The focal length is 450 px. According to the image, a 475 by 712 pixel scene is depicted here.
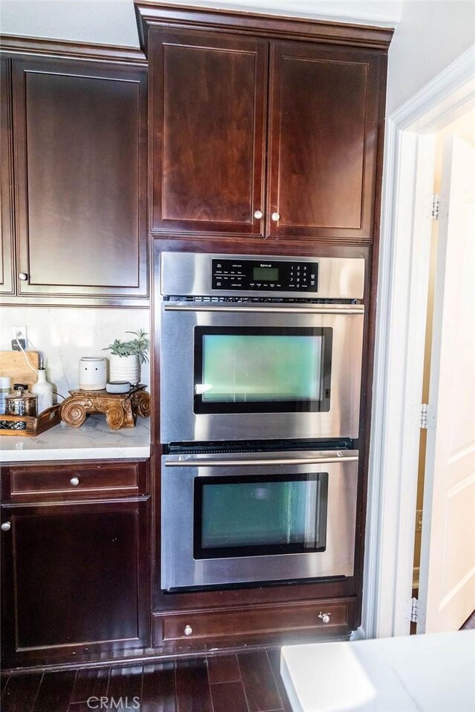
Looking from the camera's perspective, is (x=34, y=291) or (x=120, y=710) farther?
(x=34, y=291)

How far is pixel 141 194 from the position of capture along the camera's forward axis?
191cm

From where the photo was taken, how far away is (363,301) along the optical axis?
5.85ft

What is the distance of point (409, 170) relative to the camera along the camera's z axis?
1.66m

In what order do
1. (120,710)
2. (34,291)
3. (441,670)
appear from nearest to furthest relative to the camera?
(441,670) → (120,710) → (34,291)

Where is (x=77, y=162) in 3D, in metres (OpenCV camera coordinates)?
(-0.66, -0.80, 1.86)

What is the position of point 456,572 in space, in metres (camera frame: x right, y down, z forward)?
(0.95, 0.94, 1.94)

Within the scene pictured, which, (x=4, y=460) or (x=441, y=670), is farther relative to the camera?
(x=4, y=460)

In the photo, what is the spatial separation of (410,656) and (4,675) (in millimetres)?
1594

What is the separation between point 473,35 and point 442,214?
1.88 ft

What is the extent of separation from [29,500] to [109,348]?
0.82m

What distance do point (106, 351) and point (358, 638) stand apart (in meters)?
1.74

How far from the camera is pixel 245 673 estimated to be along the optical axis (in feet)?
5.81

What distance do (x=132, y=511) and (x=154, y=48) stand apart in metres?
1.71

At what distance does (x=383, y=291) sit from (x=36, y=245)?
144 centimetres

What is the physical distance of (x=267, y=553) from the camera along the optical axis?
1.81m

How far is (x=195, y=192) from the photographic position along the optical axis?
5.43ft

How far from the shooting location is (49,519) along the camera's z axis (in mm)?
1670

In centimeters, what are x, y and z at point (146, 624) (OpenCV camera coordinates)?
(-36, 106, 177)

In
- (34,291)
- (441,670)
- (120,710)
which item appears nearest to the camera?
(441,670)

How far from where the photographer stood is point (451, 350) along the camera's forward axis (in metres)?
1.71

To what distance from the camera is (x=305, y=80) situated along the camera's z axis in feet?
5.52

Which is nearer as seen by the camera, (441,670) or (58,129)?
(441,670)
